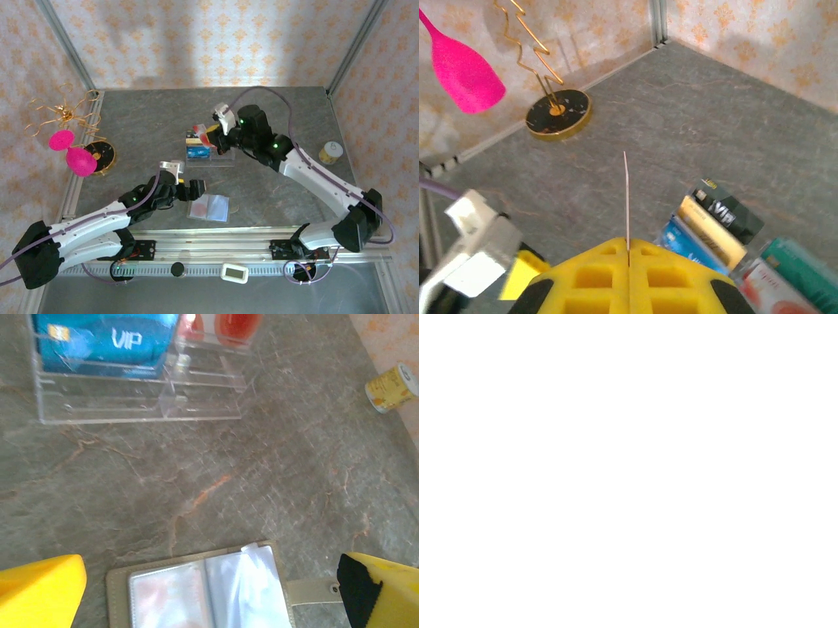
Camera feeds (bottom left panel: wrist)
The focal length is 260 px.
- Please report the left/right offset of the card holder at pixel (197, 592) from the gripper.
- 9 millimeters to the left.
- how much up/down does the arm need to go, in the gripper frame, to face the card holder at pixel (197, 592) straight on
- 95 millimeters down.
- Forward gap along the gripper's axis between gripper tips and the card holder at pixel (197, 592)?
- 66 millimeters.
